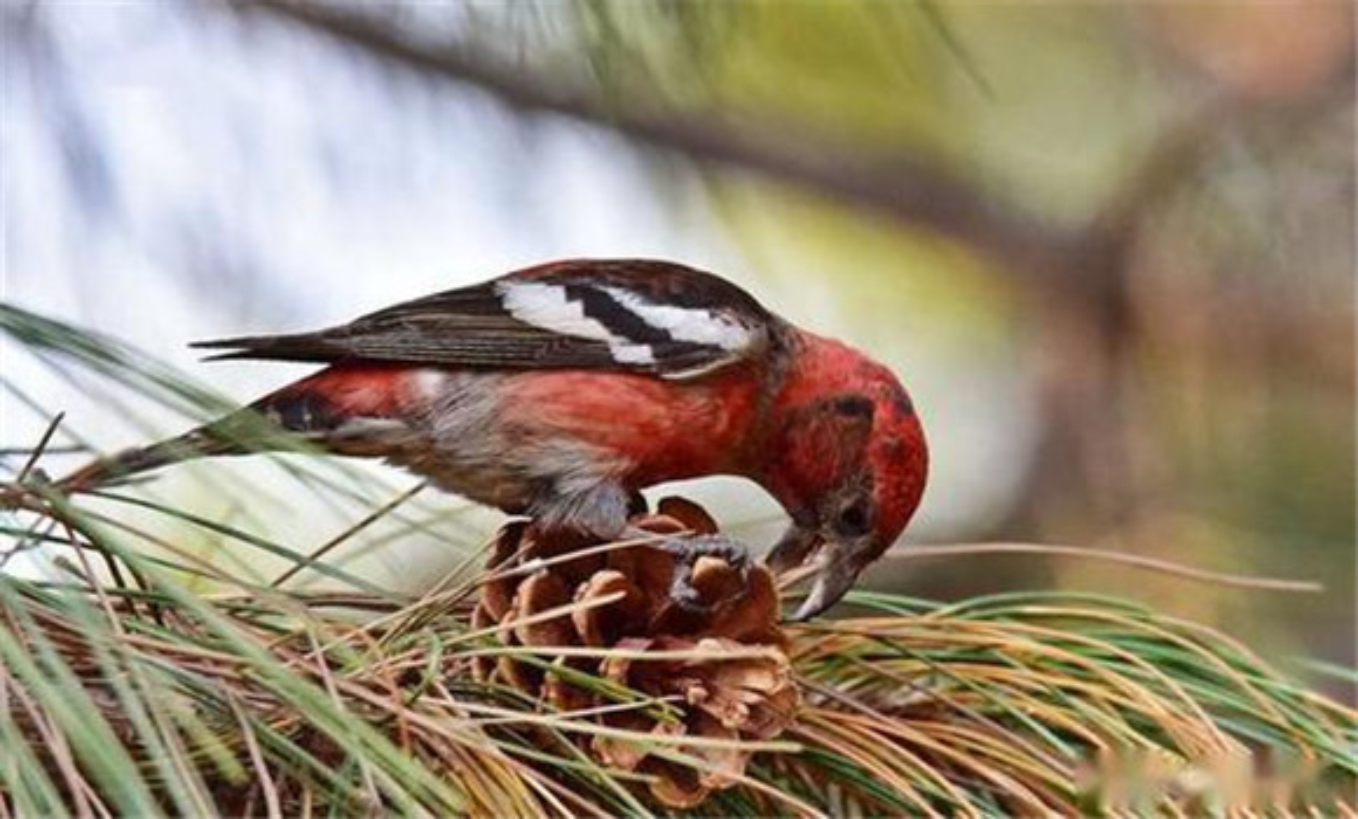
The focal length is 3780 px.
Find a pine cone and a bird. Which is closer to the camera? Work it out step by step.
Pine cone: at (638, 625), depth ≈ 51.3 cm
Bird: at (600, 413), depth ≈ 64.5 cm
Depths: 51.3 < 64.5
Closer to the camera: pine cone
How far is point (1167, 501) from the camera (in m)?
0.812
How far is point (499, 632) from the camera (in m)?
0.497
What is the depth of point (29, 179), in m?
0.656
